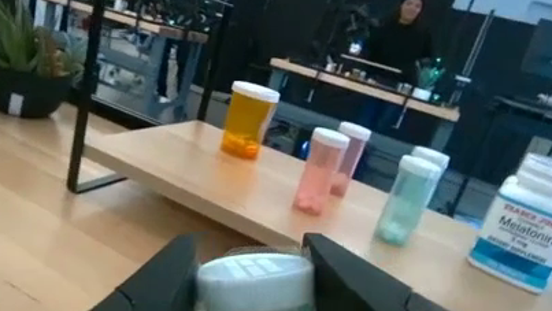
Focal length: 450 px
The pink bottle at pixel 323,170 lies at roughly 34.4 centimetres from the camera.
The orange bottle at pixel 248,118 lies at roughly 43.2 centimetres from the camera.
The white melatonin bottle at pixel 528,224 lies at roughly 32.9 centimetres from the camera.
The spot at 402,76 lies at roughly 322.8 centimetres from the camera.
